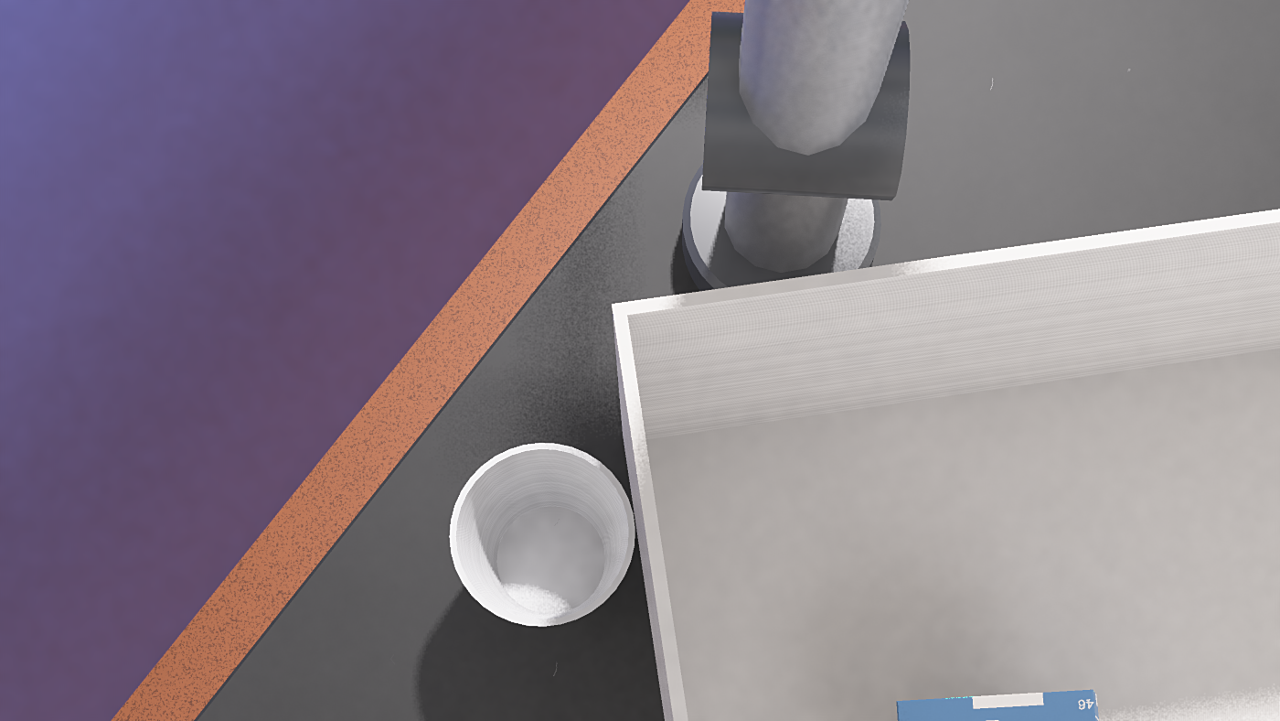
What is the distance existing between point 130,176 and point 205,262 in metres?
0.159

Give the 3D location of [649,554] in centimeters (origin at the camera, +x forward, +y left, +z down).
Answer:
(70.1, -0.4, 7.4)

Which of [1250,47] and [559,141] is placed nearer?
[1250,47]

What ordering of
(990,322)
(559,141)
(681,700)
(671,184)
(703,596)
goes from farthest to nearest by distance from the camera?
(559,141)
(671,184)
(703,596)
(990,322)
(681,700)

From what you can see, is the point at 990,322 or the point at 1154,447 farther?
the point at 1154,447

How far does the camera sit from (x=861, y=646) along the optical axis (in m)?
0.906

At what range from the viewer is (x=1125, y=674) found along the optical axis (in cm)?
90.1

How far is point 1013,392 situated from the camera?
37.05 inches

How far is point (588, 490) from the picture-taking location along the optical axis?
890 millimetres

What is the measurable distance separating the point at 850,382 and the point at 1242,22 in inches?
12.69

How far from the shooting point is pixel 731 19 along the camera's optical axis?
0.782 meters

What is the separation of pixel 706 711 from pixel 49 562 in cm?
56.0

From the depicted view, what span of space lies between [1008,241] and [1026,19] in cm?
13.0

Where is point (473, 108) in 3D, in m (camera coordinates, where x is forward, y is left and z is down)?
(1.421, 0.130, -0.196)

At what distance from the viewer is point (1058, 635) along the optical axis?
907mm

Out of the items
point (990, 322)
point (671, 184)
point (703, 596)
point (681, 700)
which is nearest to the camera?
point (681, 700)

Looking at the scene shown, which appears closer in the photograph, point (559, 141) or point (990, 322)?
point (990, 322)

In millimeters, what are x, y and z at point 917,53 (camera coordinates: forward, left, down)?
(997, -151, -167)

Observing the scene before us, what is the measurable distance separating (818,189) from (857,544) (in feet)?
0.700

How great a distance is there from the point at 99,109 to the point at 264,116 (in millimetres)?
180

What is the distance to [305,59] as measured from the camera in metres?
1.115

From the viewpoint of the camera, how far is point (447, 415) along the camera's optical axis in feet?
3.097

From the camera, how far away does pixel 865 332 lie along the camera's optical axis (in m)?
0.803
